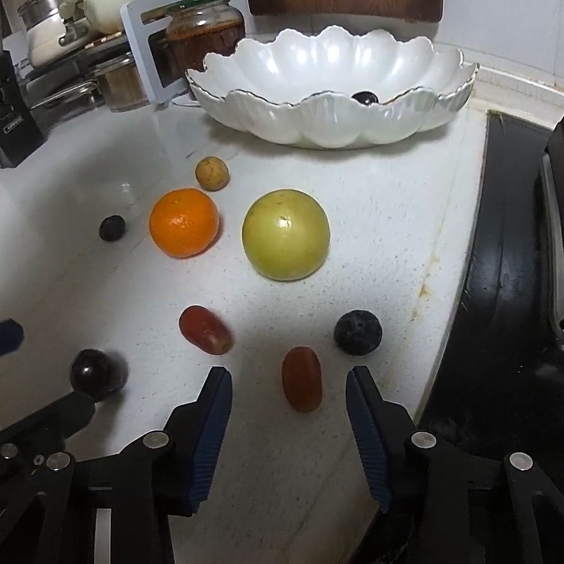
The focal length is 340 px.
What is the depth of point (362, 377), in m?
0.103
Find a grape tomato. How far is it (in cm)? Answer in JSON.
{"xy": [301, 378], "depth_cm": 14.3}
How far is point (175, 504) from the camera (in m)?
0.060
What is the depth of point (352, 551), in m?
0.102
